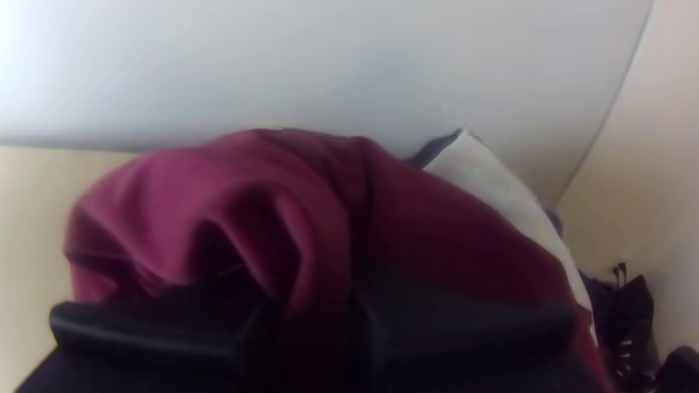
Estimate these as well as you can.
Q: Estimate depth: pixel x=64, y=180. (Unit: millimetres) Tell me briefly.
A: The camera sees pixel x=64, y=180 at a depth of 370mm.
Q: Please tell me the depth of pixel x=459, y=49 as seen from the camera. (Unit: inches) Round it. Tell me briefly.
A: From where the picture was taken, pixel x=459, y=49 is about 17in away.
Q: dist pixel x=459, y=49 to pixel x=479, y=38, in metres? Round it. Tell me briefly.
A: The real-world distance between pixel x=459, y=49 and pixel x=479, y=38 is approximately 0.03m.
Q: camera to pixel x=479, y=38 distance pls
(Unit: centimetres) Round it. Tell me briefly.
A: Pixel x=479, y=38 lies at roughly 41cm from the camera.
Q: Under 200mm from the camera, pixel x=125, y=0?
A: no
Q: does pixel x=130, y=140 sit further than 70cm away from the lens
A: no
